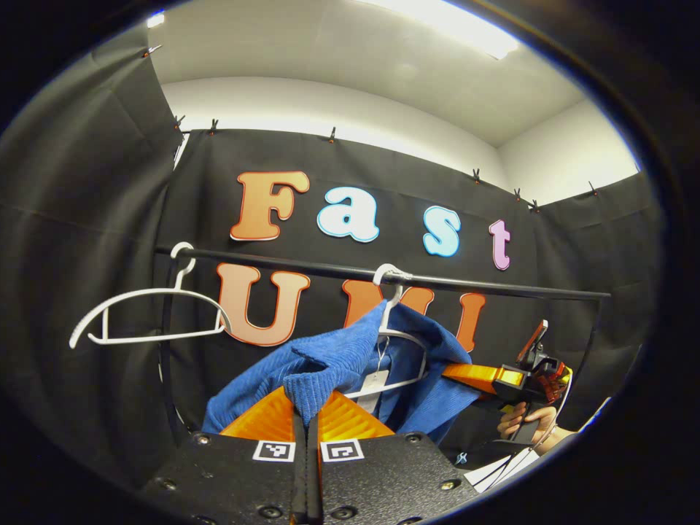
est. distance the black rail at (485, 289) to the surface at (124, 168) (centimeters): 88.8
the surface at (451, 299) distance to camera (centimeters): 88.6
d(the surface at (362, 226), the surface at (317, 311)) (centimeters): 36.3
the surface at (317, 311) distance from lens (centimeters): 73.3
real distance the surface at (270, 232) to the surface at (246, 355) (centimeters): 48.2
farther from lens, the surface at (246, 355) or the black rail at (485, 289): surface at (246, 355)
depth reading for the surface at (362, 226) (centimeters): 80.8
